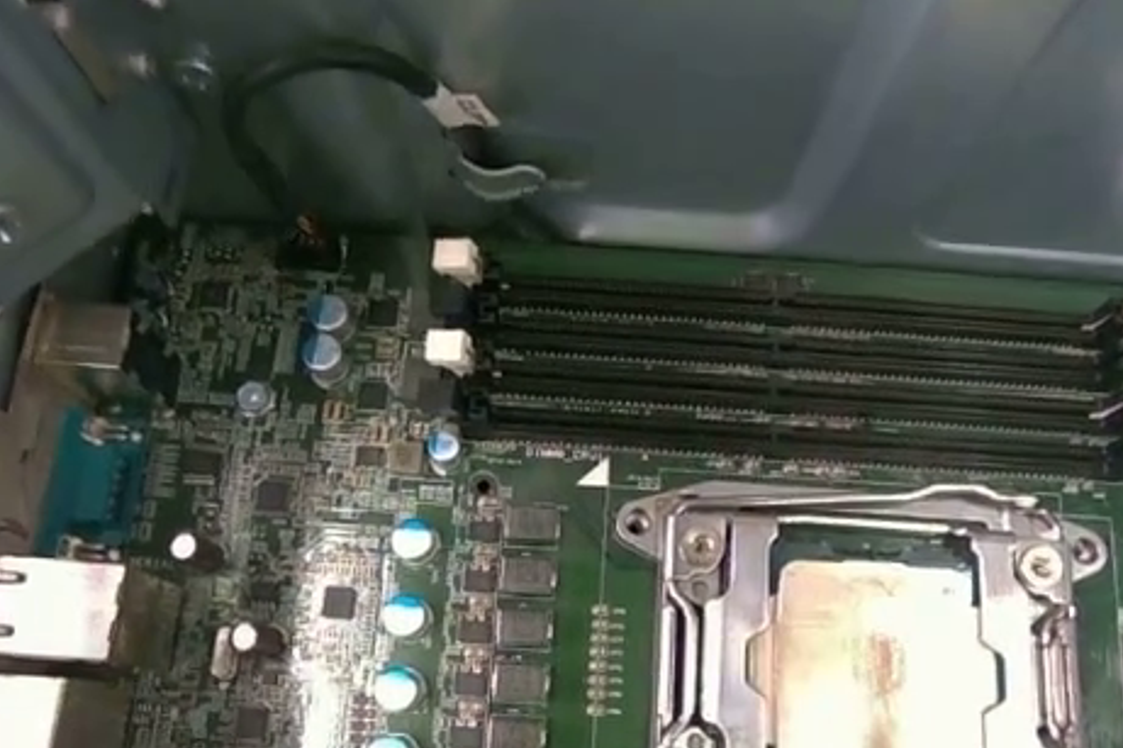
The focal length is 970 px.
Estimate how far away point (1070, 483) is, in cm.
20.6
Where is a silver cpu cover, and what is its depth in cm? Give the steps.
Position in the image: (873, 690)
Endpoints: (659, 681), (1078, 685)
Apparent span = √((1078 − 659)² + (685 − 681)²) = 419 px
Actual span ≈ 8.2 cm
Depth = focal length × actual span / apparent span = 970 × 8.2 / 419 = 19.0 cm
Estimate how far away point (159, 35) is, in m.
0.153
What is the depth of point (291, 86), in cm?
16.9
